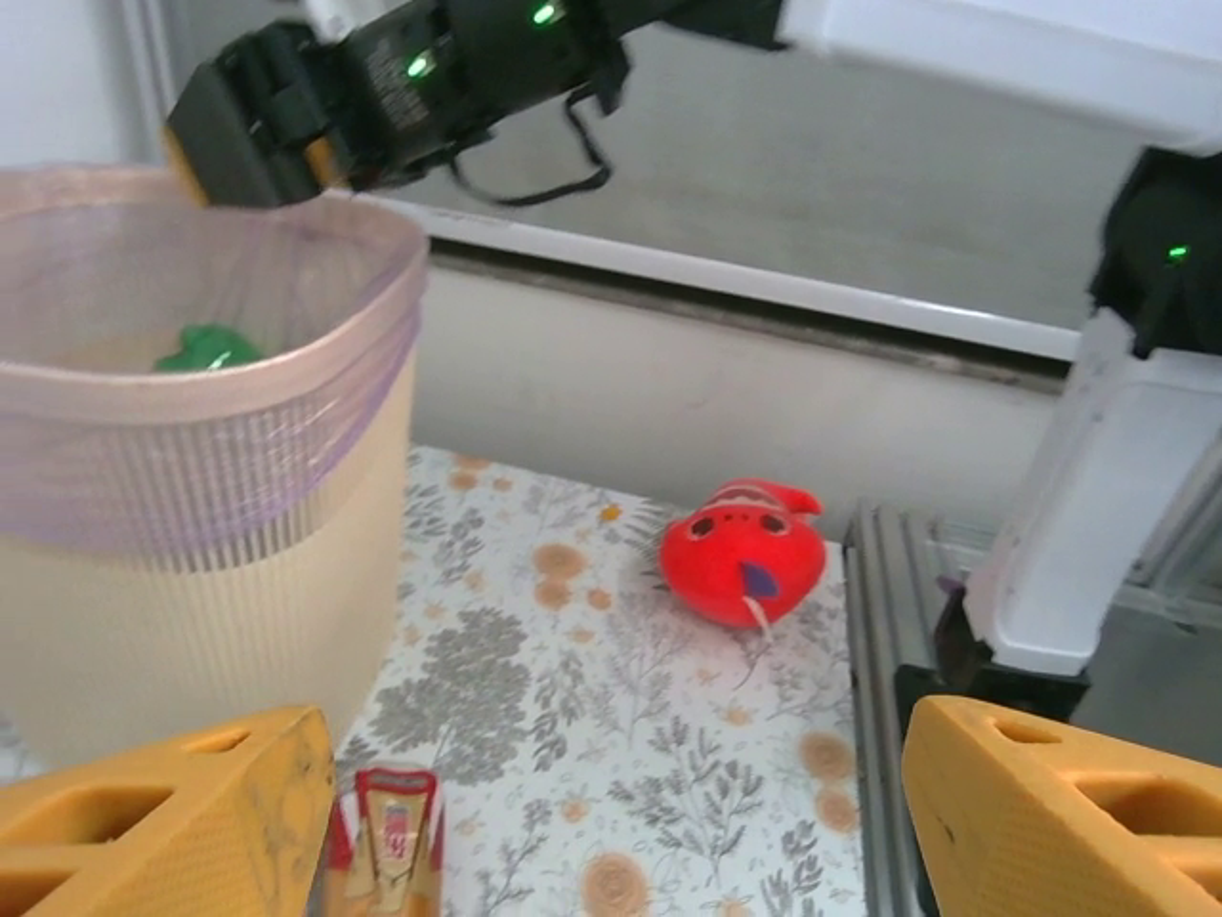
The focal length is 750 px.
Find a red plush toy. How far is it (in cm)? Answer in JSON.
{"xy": [745, 558], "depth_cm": 56.6}
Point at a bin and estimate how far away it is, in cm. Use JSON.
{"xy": [201, 524], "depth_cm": 30.9}
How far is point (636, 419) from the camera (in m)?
0.861
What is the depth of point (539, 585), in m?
0.631
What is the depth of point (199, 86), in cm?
30.2
